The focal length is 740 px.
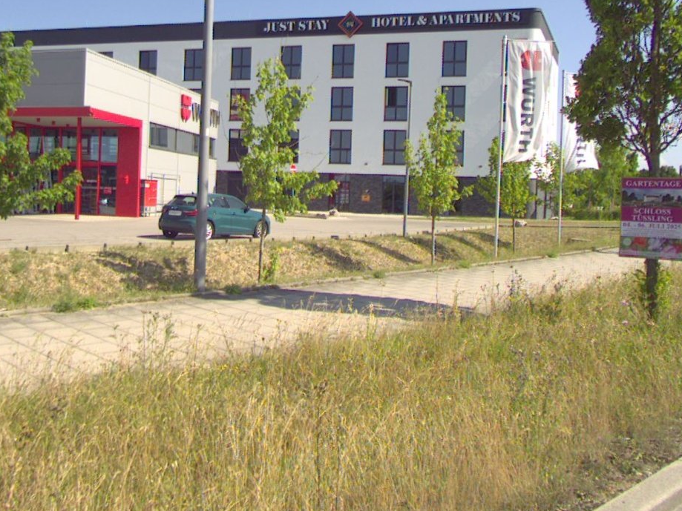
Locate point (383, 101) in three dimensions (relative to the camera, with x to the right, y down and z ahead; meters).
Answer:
(3.07, -11.05, 55.63)

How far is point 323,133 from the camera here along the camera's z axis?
2224 inches

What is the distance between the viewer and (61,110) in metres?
27.5

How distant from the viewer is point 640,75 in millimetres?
8675

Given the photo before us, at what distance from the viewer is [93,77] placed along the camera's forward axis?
28.7m

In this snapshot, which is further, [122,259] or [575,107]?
[122,259]

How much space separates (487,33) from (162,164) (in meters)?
28.9

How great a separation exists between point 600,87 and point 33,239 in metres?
15.1

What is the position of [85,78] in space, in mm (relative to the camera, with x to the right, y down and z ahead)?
(-10231, -6784, 28046)

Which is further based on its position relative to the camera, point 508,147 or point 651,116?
point 508,147

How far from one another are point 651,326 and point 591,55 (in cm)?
315

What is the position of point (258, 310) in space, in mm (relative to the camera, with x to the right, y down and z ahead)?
(-948, 600, 8418)

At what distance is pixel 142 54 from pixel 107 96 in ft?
102

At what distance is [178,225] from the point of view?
70.3 feet

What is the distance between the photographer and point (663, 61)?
851cm

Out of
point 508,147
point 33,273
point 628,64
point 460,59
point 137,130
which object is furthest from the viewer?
point 460,59

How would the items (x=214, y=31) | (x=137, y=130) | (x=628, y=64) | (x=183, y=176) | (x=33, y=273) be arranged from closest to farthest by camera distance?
(x=628, y=64) < (x=214, y=31) < (x=33, y=273) < (x=137, y=130) < (x=183, y=176)

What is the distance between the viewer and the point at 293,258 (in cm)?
2178

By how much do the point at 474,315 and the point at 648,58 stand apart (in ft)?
12.1

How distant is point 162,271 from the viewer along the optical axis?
17.6 meters

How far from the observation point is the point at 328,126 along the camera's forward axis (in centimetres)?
5640

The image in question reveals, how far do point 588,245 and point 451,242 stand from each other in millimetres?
10869

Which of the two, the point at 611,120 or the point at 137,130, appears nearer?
the point at 611,120
